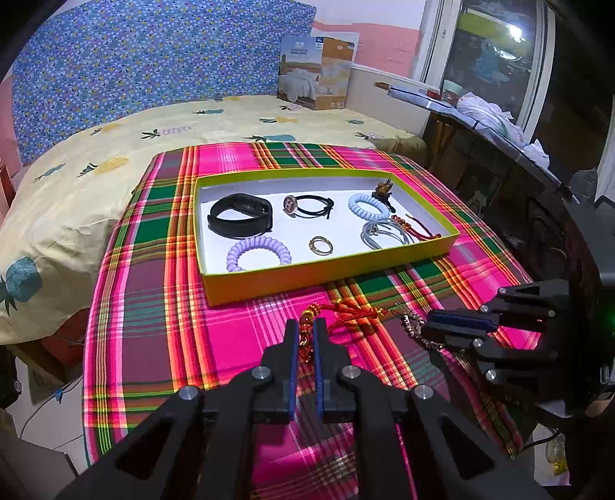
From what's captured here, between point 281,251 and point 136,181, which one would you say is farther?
point 136,181

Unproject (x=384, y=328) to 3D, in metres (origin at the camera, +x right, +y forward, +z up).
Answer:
(0.064, 0.175, -0.051)

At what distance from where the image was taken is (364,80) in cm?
117.7

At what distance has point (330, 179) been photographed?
0.989ft

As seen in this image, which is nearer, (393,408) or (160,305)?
(393,408)

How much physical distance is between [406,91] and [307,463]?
0.851m

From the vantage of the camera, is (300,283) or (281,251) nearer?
(300,283)

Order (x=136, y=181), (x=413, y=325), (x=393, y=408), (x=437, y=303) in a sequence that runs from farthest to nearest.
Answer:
(x=136, y=181) > (x=437, y=303) > (x=413, y=325) > (x=393, y=408)

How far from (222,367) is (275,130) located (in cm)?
82.9

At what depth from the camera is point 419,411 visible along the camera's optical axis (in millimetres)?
56

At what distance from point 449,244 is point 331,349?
22.8 cm

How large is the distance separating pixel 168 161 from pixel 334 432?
42.0cm

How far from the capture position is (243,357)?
14.2 centimetres

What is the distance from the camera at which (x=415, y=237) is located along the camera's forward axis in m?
0.269

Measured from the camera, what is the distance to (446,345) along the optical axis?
0.141m

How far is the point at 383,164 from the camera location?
44.5 centimetres

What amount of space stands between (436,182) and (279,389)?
537mm

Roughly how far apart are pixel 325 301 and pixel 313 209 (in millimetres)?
127

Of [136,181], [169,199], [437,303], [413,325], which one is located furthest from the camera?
[136,181]

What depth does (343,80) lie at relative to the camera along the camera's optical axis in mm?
1195

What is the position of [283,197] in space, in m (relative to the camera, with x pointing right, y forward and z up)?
(-0.025, 0.277, 0.080)

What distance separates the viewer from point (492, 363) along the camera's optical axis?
0.106m

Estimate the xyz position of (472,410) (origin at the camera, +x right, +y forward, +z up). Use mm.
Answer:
(134, 124, -116)
